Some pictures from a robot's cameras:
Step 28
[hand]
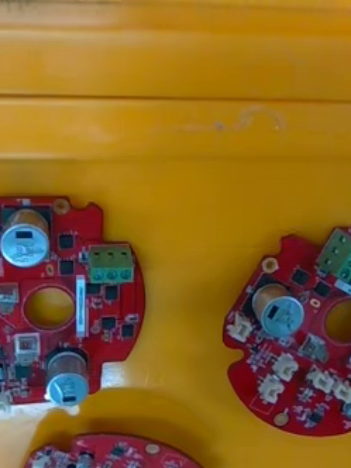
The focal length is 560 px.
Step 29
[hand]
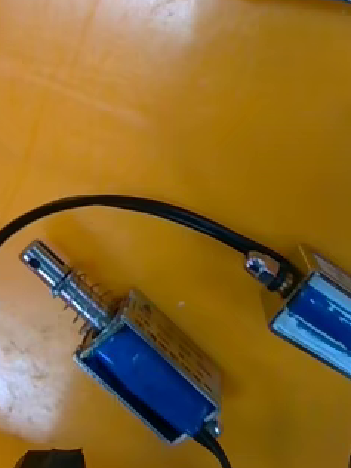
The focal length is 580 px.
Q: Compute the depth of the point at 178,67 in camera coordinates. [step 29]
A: It's 0.113 meters away.
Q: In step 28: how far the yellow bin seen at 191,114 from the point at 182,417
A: 0.161 meters or so.
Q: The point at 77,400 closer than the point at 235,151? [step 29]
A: No
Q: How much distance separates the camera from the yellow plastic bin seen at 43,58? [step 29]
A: 0.115 meters from the camera.
